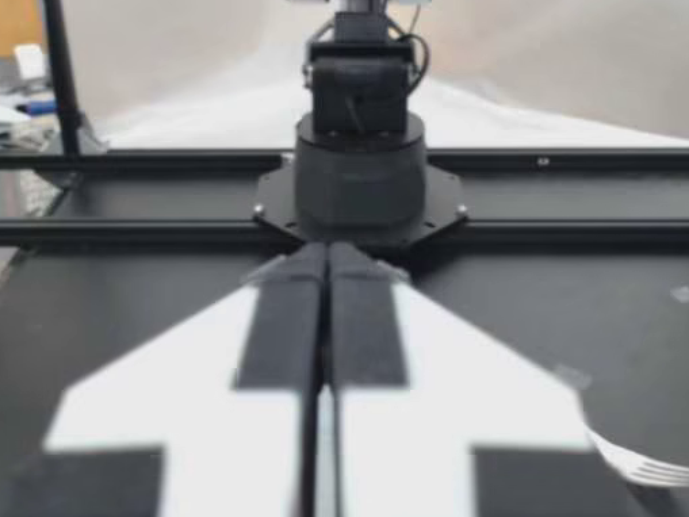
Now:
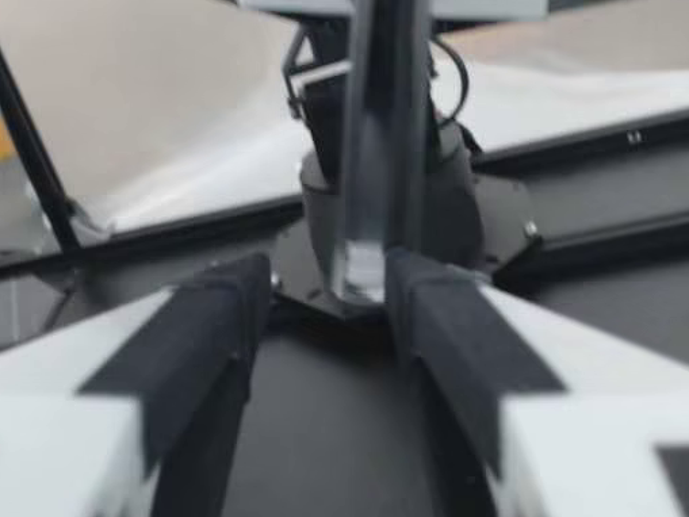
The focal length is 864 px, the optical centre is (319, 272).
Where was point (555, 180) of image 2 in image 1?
[480, 180]
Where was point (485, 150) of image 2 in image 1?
[430, 147]
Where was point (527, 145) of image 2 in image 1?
[461, 149]
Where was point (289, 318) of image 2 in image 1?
[264, 240]
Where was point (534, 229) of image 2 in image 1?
[463, 209]
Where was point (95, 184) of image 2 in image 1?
[105, 104]
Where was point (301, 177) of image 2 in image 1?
[298, 131]
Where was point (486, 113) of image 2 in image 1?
[434, 117]
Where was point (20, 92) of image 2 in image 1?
[64, 13]
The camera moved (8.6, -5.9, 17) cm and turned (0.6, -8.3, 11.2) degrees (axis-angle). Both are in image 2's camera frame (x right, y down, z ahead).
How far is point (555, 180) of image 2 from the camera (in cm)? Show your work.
In image 1: (480, 180)
Lens distortion: small
Corrected for the turn = (480, 180) rotated by (-0.6, 8.3, -11.2) degrees = (592, 143)
Shift in x = 592 - 555 = 37 px
Pixels from centre = 592 - 319 = 273 px
Depth = (focal length * move right - pixels from centre * move ahead) / shift = (864 * 8.6 - 273 * 17) / 37 = (7430.4 - 4641) / 37 = 2789.4 / 37 = 75.4 cm
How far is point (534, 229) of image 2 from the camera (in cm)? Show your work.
In image 1: (463, 209)
Lens distortion: small
Corrected for the turn = (463, 209) rotated by (-0.6, 8.3, -11.2) degrees = (580, 176)
Shift in y = 176 - 229 = -53 px
Pixels from centre = 176 - 272 = -96 px
Depth = (focal length * move down - pixels from centre * move ahead) / shift = (864 * (-5.9) - (-96) * 17) / (-53) = (-5097.6 - (-1632)) / (-53) = -3465.6 / (-53) = 65.4 cm
